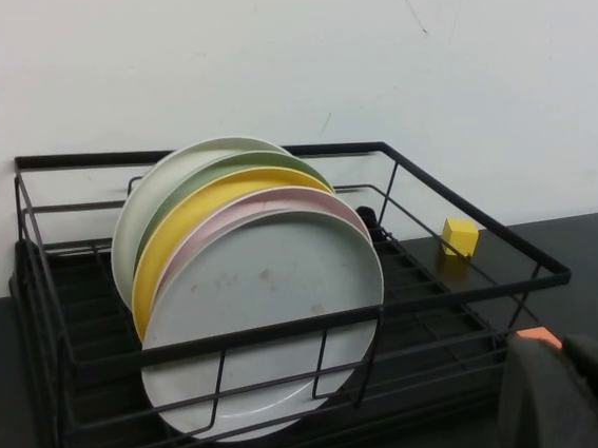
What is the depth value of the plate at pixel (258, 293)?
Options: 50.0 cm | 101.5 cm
50.0 cm
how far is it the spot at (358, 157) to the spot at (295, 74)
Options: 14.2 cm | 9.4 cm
14.2 cm
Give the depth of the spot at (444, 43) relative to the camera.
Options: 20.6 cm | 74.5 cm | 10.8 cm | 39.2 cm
74.5 cm
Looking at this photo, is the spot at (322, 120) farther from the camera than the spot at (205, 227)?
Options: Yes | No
Yes
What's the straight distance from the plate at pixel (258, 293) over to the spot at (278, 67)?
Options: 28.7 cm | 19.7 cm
28.7 cm
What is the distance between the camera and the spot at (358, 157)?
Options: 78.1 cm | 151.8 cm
78.1 cm
